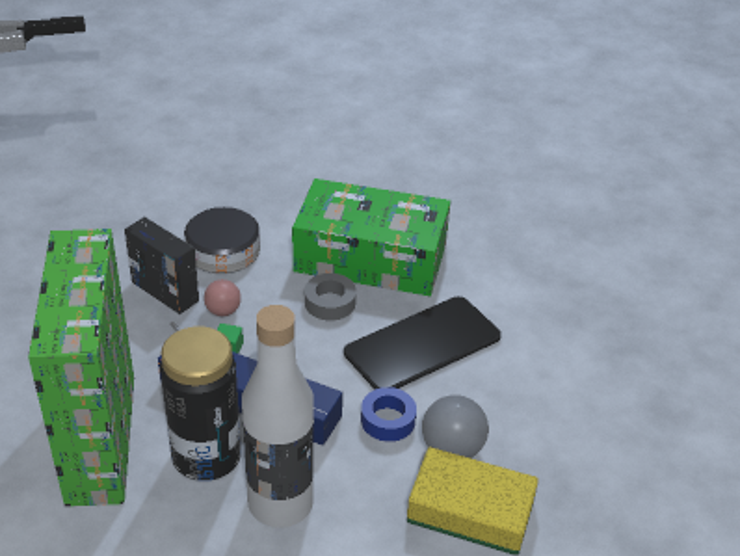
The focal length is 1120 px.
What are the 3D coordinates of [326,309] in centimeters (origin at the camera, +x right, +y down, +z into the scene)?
(-4.6, 3.4, 118.8)

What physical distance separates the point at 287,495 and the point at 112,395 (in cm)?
17.5

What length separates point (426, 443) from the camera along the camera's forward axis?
1044mm

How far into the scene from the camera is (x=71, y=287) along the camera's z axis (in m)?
0.932

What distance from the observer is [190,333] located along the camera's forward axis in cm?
96.9

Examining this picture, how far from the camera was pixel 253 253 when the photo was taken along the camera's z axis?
125.2 centimetres

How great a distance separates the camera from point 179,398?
952 mm

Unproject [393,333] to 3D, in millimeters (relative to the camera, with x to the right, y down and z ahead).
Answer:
(24, 59, 1175)

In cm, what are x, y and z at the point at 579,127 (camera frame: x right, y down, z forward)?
(26.9, -19.4, 148.8)

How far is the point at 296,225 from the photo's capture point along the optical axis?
1.213m

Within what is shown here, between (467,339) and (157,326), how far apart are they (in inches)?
12.91

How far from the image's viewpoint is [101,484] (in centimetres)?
98.3

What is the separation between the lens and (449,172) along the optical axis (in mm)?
1406

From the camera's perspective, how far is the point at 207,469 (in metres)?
1.012
